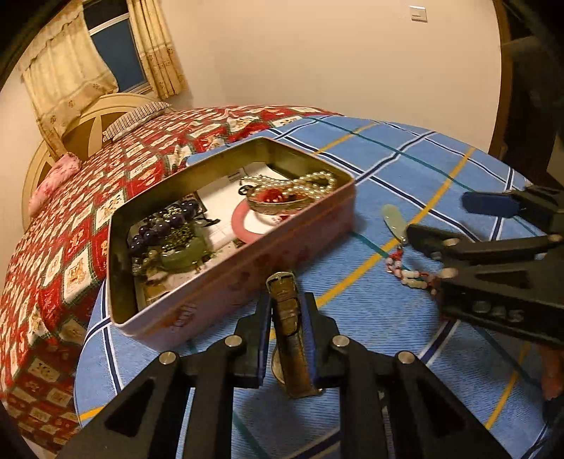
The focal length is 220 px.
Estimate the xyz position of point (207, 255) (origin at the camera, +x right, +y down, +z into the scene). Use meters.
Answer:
(-0.066, 0.011, 0.181)

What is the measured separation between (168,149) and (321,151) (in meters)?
0.35

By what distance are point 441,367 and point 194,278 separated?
0.16 meters

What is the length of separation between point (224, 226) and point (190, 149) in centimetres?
26.7

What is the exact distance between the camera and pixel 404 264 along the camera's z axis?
0.15 meters

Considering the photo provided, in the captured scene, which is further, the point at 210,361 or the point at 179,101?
the point at 179,101

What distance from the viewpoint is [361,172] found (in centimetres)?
22.9

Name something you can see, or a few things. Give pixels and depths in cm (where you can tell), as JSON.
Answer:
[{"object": "small gold dish", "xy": [279, 201]}, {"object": "beaded red cord", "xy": [397, 266]}, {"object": "curtained window", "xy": [116, 49]}, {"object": "blue checked cloth", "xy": [388, 166], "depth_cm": 22.9}, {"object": "pearl necklace", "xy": [310, 180]}, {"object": "pink tin box", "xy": [247, 261], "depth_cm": 12.5}]

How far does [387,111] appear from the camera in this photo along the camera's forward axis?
1002mm

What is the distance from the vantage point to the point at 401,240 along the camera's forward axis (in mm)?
160

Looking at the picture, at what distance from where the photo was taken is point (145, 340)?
0.353 feet

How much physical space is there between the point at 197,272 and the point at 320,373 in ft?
0.45

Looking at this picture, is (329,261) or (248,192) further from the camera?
(248,192)

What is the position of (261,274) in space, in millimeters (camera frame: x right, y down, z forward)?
(-15, 20, 140)

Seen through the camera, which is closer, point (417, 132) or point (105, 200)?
point (417, 132)

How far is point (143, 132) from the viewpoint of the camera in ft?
2.97

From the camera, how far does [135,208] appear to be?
195 millimetres

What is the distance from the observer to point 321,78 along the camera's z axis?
1142 millimetres
